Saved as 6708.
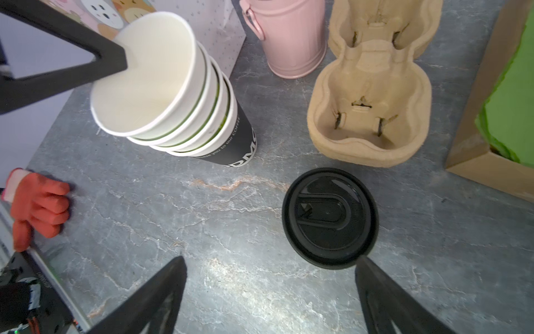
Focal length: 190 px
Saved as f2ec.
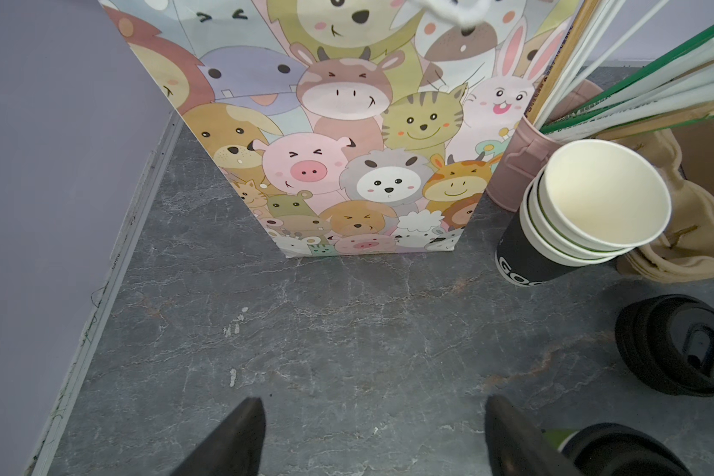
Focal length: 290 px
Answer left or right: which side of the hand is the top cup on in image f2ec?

right

